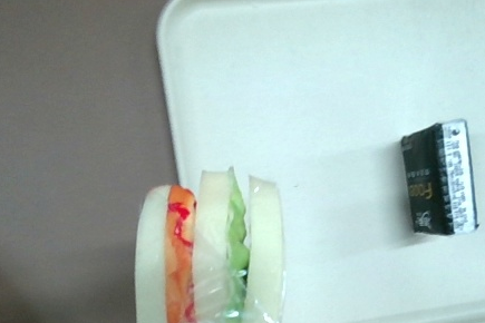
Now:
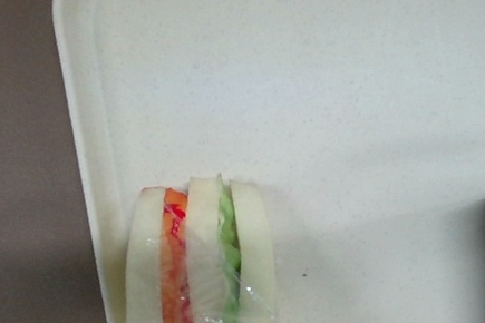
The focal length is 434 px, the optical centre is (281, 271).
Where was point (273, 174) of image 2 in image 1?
[277, 127]
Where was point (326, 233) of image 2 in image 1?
[307, 161]
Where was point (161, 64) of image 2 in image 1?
[213, 65]
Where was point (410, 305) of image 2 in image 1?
[357, 204]
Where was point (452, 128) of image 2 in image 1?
[376, 101]
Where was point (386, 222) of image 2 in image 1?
[341, 155]
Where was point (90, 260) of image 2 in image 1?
[171, 179]
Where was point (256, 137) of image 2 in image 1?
[267, 106]
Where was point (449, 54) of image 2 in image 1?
[372, 59]
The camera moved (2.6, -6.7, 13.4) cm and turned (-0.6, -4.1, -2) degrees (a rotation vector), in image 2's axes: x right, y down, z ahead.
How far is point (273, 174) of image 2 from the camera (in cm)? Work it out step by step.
Same point in image 1: (277, 127)
Lens distortion: small
With the camera's turn undone = (277, 127) rotated by (0.6, 4.1, 2) degrees = (313, 122)
Disparity in y = 122 - 174 = -52 px
Pixels from centre = 122 - 271 = -149 px
Depth = (focal length · move down - pixels from centre · move ahead) / disparity = (434 · (-6.7) - (-149) · 13.4) / (-52) = (-2907.8 - (-1996.6)) / (-52) = -911.2 / (-52) = 17.5 cm
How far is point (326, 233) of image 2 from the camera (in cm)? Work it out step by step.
Same point in image 1: (307, 161)
Lens distortion: small
With the camera's turn undone = (307, 161) rotated by (0.6, 4.1, 2) degrees = (342, 157)
Disparity in y = 157 - 233 = -76 px
Pixels from centre = 157 - 271 = -114 px
Depth = (focal length · move down - pixels from centre · move ahead) / disparity = (434 · (-6.7) - (-114) · 13.4) / (-76) = (-2907.8 - (-1527.6)) / (-76) = -1380.2 / (-76) = 18.2 cm
